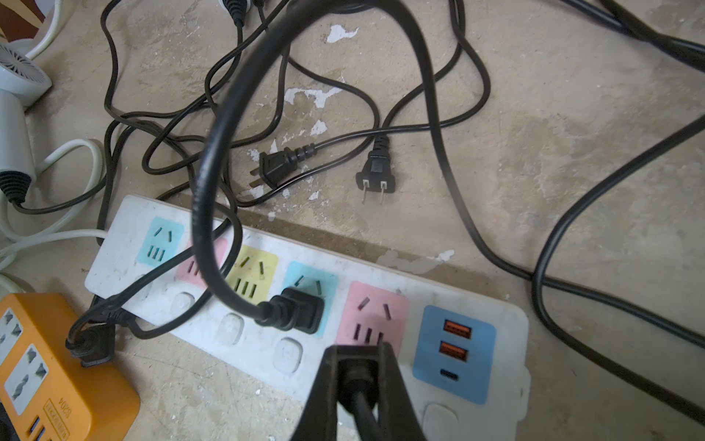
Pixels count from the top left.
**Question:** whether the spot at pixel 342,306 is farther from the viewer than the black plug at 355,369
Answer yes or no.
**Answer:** Yes

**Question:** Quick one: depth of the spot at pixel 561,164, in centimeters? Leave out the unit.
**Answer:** 16.0

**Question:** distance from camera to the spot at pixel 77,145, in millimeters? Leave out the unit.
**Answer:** 295

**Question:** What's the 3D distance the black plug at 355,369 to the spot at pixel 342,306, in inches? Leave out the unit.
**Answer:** 2.3

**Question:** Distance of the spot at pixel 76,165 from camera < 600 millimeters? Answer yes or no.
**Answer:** Yes

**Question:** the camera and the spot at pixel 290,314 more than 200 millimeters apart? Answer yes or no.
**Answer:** No

